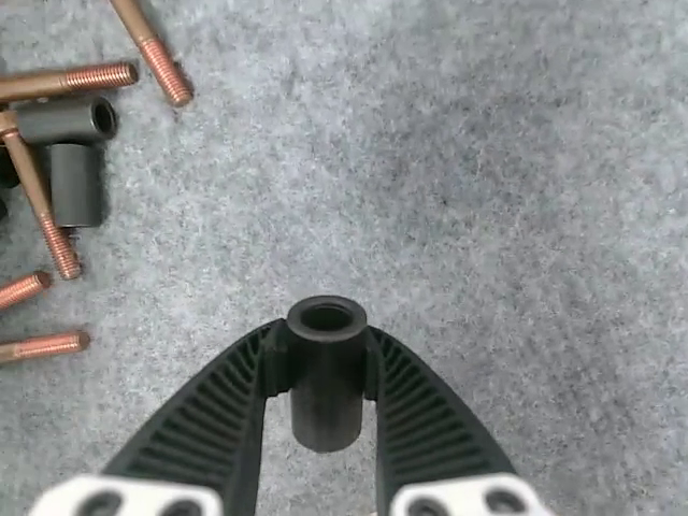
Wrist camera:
Is pixel 487,396 farther from the camera than the black sleeve @ 325,403, or is it the other way around? Answer: Pixel 487,396.
What distance separates pixel 515,349 from the camera? Answer: Around 19.6 cm.
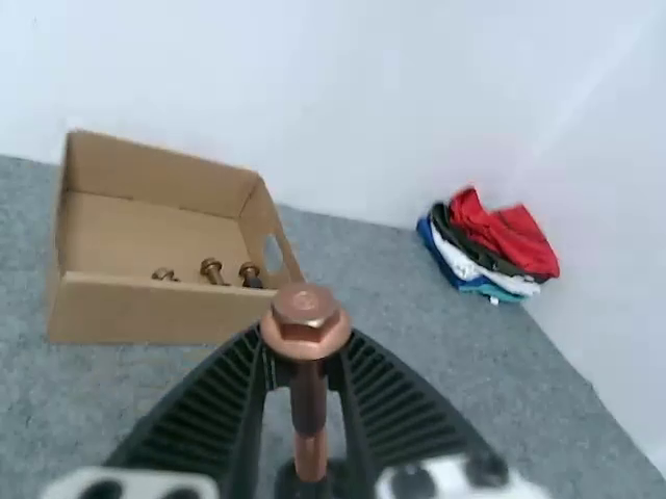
Is pixel 112,479 farther from the camera than the copper bolt @ 302,318, or is it the other way around? Answer: The copper bolt @ 302,318.
What distance separates pixel 420,32 from the camera? Answer: Around 53.6 cm.
